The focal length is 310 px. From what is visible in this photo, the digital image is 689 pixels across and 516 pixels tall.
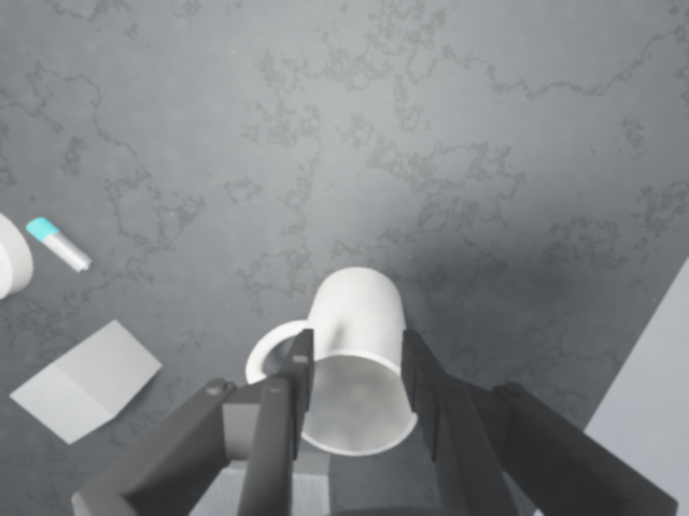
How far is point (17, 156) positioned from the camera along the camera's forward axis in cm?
24.4

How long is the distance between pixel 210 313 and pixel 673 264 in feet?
1.212

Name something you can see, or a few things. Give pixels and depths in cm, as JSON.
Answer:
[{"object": "block", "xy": [88, 383], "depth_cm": 24.7}, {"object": "mug", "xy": [352, 385], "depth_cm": 22.6}, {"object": "battery", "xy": [60, 244], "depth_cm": 25.5}]

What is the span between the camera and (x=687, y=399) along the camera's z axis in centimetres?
101.8

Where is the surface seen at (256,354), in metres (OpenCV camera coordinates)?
(-0.060, 0.066, 0.214)

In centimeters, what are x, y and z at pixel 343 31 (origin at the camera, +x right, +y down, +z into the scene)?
(0.0, -14.3, 19.7)

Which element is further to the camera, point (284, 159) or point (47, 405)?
point (47, 405)

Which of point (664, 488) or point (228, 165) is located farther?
point (664, 488)

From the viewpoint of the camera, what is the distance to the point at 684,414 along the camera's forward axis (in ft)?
3.409

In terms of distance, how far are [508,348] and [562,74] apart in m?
0.206

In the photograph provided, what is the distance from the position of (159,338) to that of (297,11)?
0.951 ft

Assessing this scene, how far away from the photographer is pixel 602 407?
3.469 feet

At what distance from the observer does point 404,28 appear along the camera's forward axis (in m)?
0.194

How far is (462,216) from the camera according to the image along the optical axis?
0.759ft

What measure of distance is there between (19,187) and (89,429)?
20.6cm

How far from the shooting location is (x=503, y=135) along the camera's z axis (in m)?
0.210

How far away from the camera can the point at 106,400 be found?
0.823ft

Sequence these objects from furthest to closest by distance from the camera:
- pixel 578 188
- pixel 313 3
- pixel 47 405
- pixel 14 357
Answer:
1. pixel 14 357
2. pixel 47 405
3. pixel 578 188
4. pixel 313 3
